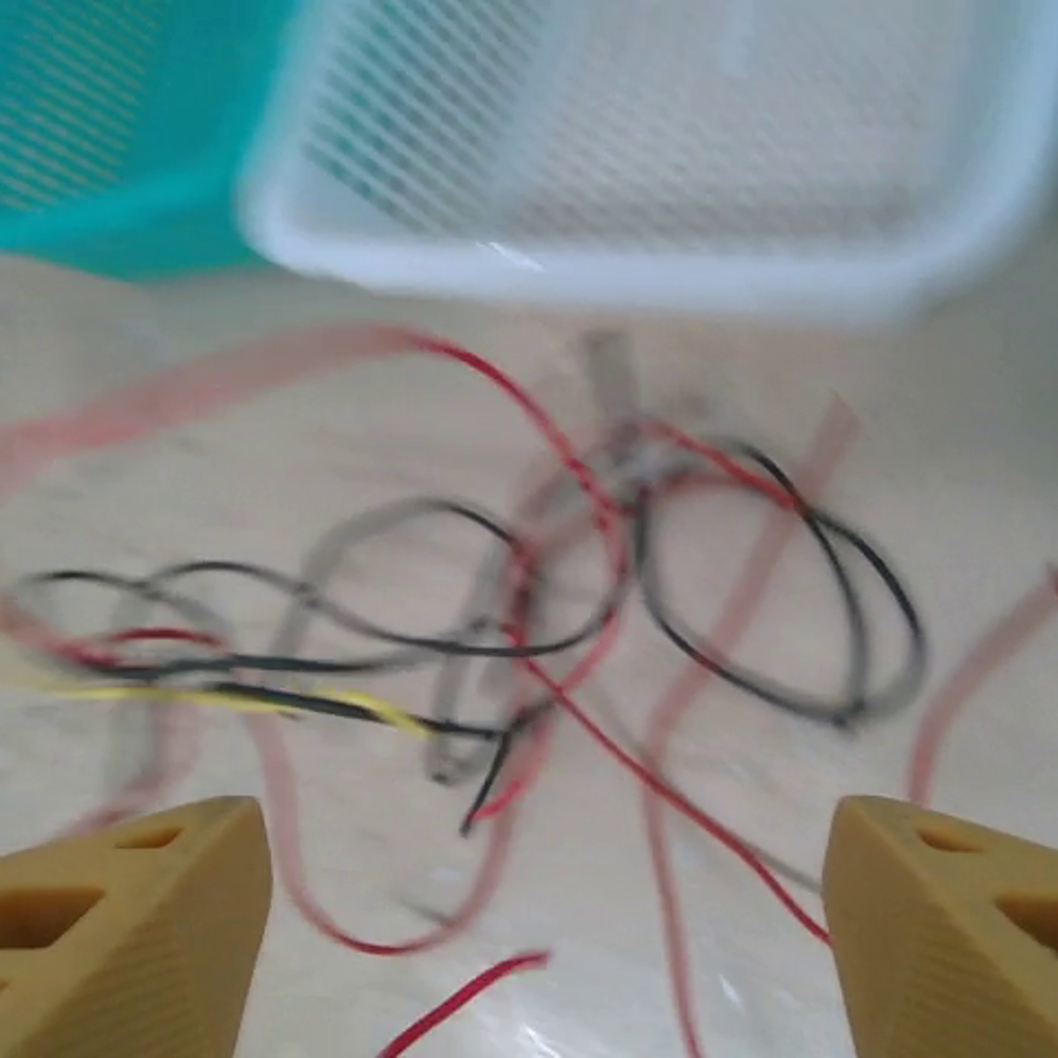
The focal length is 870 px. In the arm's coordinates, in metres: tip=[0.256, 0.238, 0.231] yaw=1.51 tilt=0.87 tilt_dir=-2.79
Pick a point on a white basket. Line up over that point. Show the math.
White basket: at (803, 159)
Spot straight below the gripper: (839, 814)
Gap right in the picture ≈ 0.012 m, after correcting for the viewing angle (in raw pixels, the point is left of the landing spot)
Gap up in the picture ≈ 0.243 m
Picture right, in the arm's axes = (cos(yaw), sin(yaw)) = (cos(1.51), sin(1.51)) = (0.061, 0.998)
Picture up, in the arm's axes = (-sin(yaw), cos(yaw)) = (-0.998, 0.061)
Move = gap right · picture right + gap up · picture up = 0.012 · (0.061, 0.998) + 0.243 · (-0.998, 0.061) = (-0.242, 0.027) m
New position = tip + move = (0.256, 0.238) + (-0.242, 0.027) = (0.014, 0.265) m
Distance to move = √((-0.242)² + 0.027²) = 0.244 m
Lined up to begin with (within 0.02 m)? 0.244 ≥ 0.02, so no
